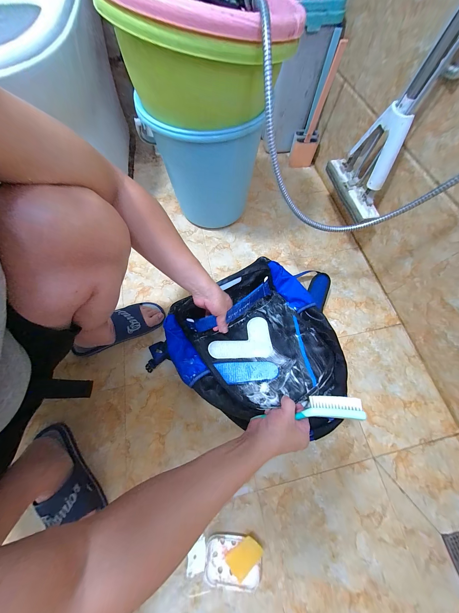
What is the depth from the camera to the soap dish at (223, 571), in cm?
41.4
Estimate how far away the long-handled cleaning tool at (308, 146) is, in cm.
76.1
